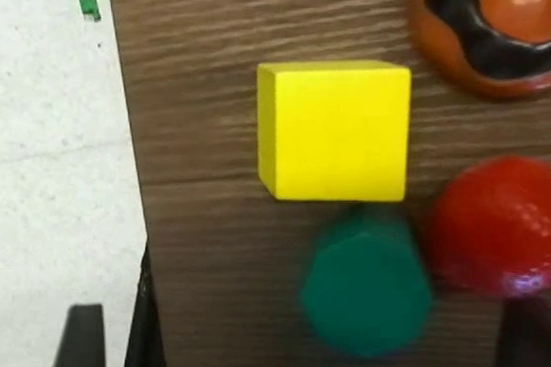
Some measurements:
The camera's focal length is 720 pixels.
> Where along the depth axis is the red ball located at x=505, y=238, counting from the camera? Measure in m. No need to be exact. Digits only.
0.21
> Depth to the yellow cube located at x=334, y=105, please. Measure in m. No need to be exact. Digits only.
0.22
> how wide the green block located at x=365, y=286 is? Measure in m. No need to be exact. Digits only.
0.04
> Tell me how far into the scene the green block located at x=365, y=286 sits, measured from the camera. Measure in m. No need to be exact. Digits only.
0.22
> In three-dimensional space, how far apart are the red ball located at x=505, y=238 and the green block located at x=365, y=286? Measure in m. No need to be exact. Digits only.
0.04
